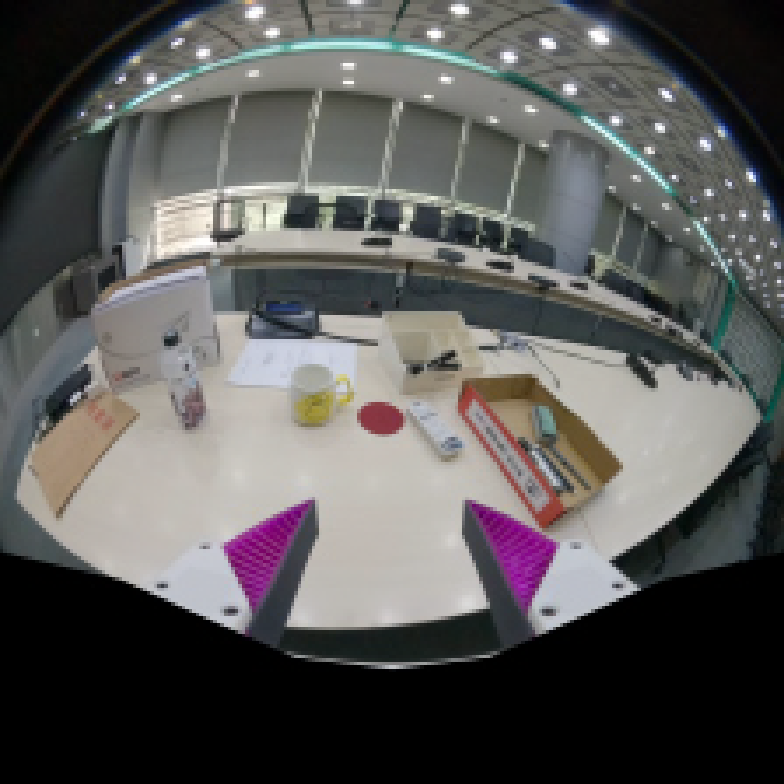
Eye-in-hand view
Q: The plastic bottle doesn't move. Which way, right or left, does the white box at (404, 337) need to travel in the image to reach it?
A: left
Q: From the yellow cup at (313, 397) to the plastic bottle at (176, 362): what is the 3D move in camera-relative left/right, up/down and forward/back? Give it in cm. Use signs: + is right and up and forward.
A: [-21.4, 5.7, -10.8]
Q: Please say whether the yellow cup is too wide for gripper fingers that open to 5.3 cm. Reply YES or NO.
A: YES
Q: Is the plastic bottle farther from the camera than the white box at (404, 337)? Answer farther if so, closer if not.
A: closer
